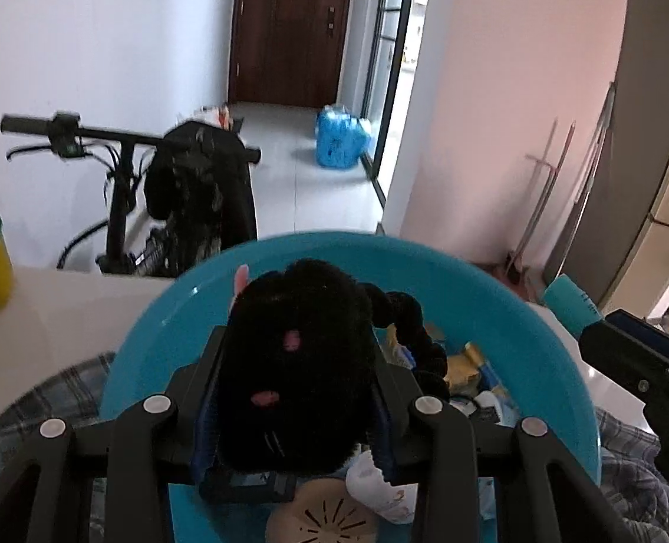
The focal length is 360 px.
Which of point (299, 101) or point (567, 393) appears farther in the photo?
point (299, 101)

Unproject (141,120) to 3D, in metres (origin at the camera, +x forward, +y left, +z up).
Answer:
(1.449, 0.914, 0.720)

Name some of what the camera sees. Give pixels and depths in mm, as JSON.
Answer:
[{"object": "beige round case", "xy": [323, 539], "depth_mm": 190}, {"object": "black fluffy headband", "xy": [299, 363], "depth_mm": 89}, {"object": "scooter", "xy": [128, 197], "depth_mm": 562}, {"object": "blue basin", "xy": [546, 350], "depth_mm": 270}, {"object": "plaid cloth", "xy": [16, 422], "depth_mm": 185}, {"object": "white table", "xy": [56, 315], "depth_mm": 309}]

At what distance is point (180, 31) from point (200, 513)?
2330 mm

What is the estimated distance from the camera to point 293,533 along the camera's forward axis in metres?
0.183

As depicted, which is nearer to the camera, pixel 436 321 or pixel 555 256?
pixel 436 321

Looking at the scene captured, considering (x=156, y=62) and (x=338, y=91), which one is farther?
(x=338, y=91)

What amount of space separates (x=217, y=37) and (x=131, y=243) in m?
2.180

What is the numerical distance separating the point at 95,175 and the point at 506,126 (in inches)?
65.30

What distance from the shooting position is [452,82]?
1195 mm

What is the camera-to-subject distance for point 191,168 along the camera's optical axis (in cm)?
55.6

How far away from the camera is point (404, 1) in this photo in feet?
5.667

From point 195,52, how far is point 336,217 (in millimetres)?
1563

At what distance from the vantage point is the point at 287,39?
10.435 ft

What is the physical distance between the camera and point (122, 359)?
0.630ft

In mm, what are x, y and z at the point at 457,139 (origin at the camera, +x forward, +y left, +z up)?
(1348, -513, 521)

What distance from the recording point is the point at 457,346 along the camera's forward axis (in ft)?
1.057

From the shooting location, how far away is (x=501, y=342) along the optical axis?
1.002ft
